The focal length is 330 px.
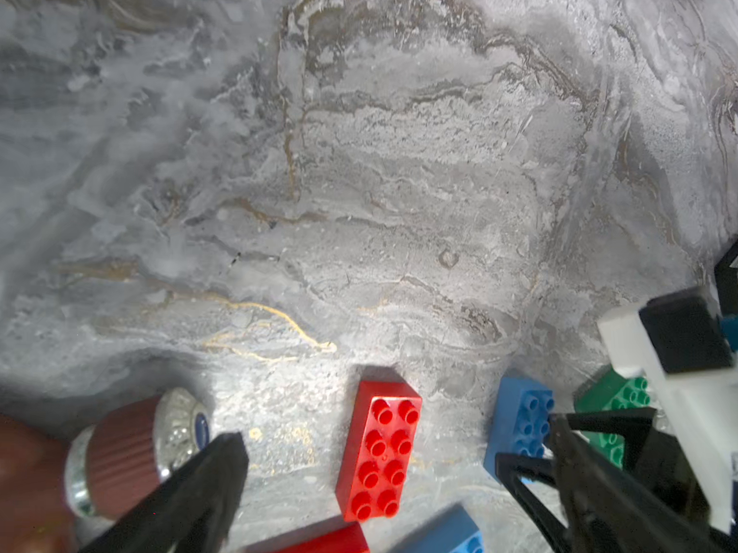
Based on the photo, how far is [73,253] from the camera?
139mm

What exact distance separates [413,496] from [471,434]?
2.10 inches

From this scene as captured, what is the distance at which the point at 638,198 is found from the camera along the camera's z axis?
25.5 centimetres

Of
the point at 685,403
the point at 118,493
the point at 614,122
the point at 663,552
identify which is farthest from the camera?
the point at 614,122

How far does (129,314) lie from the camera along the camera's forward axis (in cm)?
14.7

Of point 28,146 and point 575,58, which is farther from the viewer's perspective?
point 575,58

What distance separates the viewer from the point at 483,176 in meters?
0.198

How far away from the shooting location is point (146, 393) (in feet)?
0.503

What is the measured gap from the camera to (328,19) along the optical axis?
15.6 centimetres

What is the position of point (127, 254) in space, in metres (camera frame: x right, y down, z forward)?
(-0.097, -0.009, 0.144)

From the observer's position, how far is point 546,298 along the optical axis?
233 millimetres

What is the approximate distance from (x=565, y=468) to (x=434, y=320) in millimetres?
114

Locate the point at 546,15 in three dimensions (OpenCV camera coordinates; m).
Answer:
(0.116, -0.158, 0.198)

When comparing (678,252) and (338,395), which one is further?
(678,252)

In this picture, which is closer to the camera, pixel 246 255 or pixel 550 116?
pixel 246 255

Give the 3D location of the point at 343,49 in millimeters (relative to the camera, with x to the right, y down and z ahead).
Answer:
(-12, -105, 161)

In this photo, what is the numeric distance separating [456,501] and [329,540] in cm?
9.2

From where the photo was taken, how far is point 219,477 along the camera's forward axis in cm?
8.8

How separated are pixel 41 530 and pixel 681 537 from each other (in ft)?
0.613

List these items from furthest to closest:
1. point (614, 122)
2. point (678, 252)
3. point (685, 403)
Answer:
point (678, 252) > point (614, 122) > point (685, 403)

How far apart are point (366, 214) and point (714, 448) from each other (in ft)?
0.653

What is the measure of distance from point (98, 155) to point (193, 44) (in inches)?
2.22

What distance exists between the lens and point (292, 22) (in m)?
0.152
